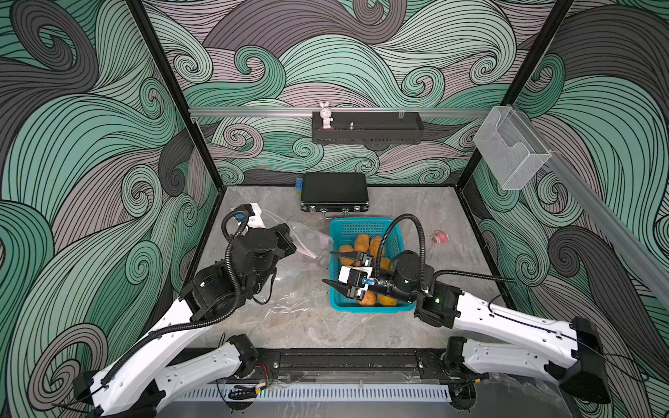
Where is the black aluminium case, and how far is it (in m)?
(316, 187), 1.166 m
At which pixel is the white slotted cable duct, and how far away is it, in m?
(176, 394), 0.495 m
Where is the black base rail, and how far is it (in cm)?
(295, 363), 76.0 cm
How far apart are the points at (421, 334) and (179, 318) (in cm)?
70.4
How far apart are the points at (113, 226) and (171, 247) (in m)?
0.27
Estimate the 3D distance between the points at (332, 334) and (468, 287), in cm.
51.7
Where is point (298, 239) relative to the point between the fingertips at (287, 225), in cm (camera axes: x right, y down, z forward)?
3.1, 3.2, -2.8
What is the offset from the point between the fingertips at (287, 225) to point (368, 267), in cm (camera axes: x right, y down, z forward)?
19.2, 8.6, -8.5
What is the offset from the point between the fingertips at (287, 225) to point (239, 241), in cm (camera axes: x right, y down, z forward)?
-4.4, 0.9, -22.3
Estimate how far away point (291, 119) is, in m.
1.01
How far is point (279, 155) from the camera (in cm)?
115.8
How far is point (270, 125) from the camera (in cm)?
104.3
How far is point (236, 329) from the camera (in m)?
0.82
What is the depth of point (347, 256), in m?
0.58
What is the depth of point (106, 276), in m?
0.64
